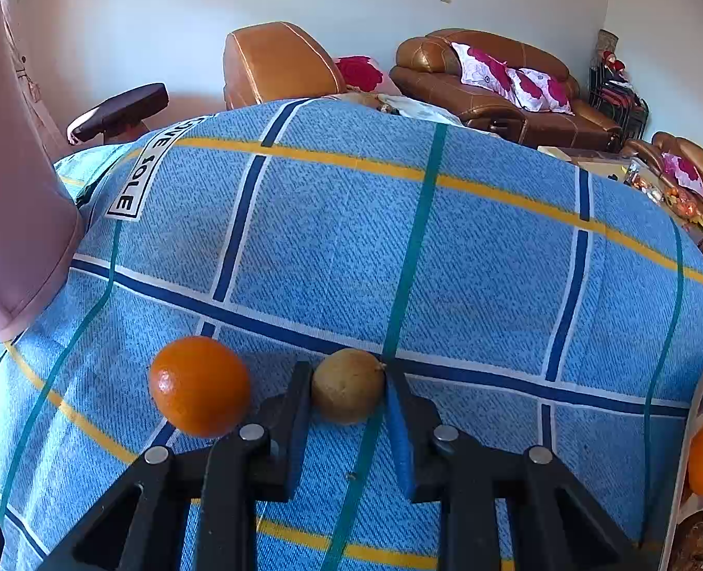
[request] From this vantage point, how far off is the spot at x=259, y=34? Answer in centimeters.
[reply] 82 cm
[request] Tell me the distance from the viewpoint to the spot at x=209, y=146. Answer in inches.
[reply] 6 in
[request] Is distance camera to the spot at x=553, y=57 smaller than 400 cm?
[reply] yes
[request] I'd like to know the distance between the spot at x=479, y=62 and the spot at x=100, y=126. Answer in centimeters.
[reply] 225 cm
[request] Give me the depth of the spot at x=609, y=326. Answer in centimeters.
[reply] 11 cm
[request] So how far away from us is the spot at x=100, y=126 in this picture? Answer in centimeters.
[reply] 104 cm
